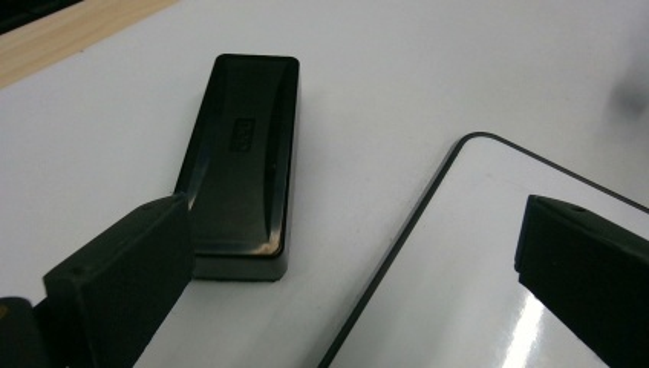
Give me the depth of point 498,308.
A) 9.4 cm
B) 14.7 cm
B
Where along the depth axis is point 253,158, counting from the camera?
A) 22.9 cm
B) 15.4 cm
B
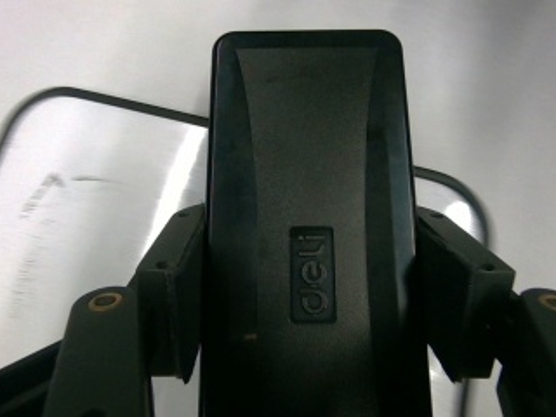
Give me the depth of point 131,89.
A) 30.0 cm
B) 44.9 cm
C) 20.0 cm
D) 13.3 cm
D
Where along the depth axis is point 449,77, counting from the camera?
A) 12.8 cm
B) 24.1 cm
A
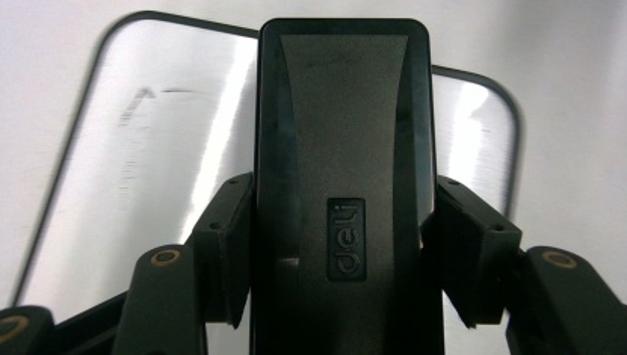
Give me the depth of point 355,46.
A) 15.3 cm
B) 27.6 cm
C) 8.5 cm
C
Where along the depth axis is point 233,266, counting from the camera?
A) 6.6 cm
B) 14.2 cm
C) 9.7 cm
A
